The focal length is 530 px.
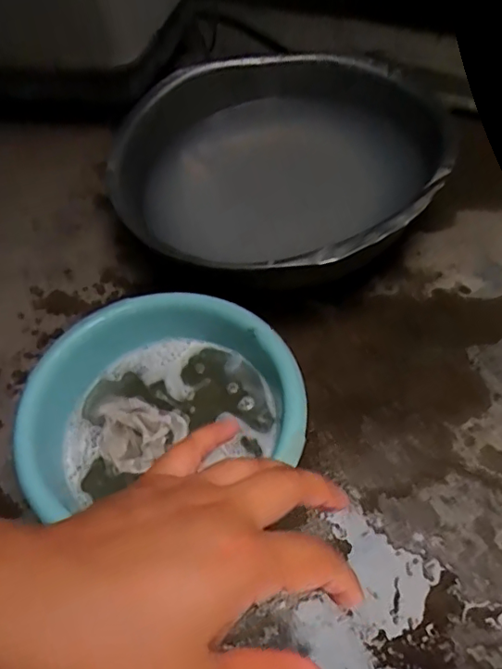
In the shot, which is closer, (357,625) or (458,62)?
(357,625)

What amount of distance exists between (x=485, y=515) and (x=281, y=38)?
3.978 feet

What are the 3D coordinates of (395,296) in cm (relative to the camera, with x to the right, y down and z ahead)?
(23.8, -6.3, 87.0)

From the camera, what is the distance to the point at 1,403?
803 millimetres

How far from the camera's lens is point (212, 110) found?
3.400ft

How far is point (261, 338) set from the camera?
661 mm

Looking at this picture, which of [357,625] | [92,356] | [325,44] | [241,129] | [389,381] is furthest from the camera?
[325,44]

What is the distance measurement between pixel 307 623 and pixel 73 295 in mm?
616

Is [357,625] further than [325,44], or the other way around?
[325,44]

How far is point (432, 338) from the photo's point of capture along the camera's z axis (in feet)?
2.69

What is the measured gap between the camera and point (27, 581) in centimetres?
16.3

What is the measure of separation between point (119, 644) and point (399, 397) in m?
0.67

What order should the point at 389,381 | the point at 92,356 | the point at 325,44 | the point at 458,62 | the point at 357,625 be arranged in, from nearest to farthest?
the point at 357,625
the point at 92,356
the point at 389,381
the point at 458,62
the point at 325,44

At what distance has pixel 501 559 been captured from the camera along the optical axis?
2.104 feet

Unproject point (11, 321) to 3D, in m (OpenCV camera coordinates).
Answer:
(-0.399, -0.022, 0.884)

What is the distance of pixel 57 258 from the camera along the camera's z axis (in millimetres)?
935

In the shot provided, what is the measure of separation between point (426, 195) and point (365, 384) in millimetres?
290

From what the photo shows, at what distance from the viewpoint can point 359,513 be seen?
26.86 inches

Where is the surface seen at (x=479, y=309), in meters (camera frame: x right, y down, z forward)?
(0.367, -0.041, 0.852)

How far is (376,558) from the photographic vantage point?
2.173 feet

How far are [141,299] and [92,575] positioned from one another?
579mm

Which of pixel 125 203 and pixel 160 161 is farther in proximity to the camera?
pixel 160 161

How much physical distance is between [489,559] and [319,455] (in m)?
0.24
